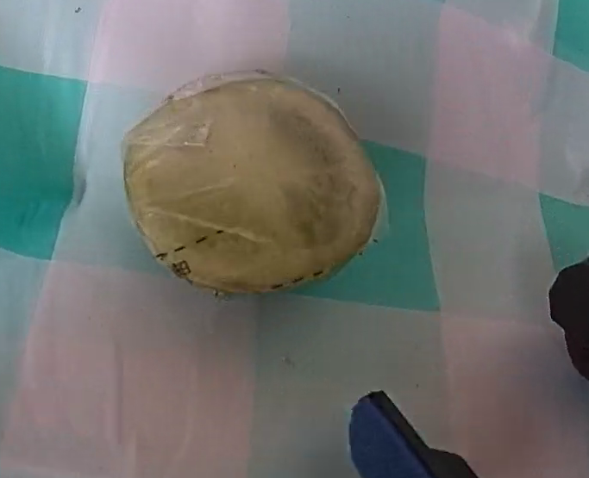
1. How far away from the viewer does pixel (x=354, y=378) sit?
13.6 cm
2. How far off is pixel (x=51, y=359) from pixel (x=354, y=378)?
7.7 cm
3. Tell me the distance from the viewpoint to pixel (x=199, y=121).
12.5 cm
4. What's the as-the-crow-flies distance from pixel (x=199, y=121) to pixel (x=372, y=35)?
7.6 cm
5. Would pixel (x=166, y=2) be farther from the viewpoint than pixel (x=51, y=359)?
Yes
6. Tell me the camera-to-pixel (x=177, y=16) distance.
14.6 cm
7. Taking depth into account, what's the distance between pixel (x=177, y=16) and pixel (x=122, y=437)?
11.8 cm
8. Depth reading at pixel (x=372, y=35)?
16.7 cm
